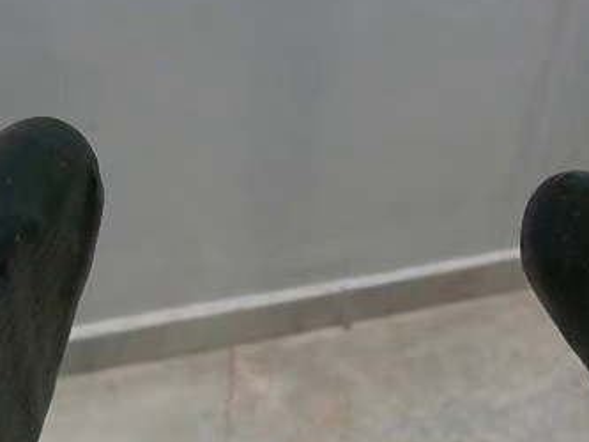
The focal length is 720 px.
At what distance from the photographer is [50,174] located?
0.282 feet

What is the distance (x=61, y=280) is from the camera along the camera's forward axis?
0.085m

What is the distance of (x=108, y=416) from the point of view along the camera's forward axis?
937 mm

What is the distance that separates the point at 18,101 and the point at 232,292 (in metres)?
0.394

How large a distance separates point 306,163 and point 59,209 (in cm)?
74.3

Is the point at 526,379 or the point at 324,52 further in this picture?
the point at 526,379

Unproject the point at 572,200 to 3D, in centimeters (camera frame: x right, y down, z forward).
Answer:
(3.7, -0.3, 9.7)

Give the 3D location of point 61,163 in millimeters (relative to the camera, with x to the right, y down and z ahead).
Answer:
(-30, -7, 90)

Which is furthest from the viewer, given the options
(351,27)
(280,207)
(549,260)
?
(280,207)

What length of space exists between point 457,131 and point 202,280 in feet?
1.199

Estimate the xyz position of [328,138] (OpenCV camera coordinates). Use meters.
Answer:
(0.036, -0.094, 0.808)

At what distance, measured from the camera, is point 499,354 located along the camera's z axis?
3.366 ft

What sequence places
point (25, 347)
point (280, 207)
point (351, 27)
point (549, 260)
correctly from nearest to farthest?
1. point (25, 347)
2. point (549, 260)
3. point (351, 27)
4. point (280, 207)

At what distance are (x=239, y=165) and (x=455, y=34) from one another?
0.906 feet

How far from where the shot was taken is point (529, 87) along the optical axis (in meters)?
0.831

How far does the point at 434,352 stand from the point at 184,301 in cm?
35.4

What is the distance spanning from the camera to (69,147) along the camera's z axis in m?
0.093

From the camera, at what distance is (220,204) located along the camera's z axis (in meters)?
0.831

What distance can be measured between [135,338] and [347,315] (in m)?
0.295

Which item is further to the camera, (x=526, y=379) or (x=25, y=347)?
(x=526, y=379)

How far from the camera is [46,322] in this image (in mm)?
81

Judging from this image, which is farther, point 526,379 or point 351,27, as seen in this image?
point 526,379

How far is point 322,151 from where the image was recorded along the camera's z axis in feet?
2.680
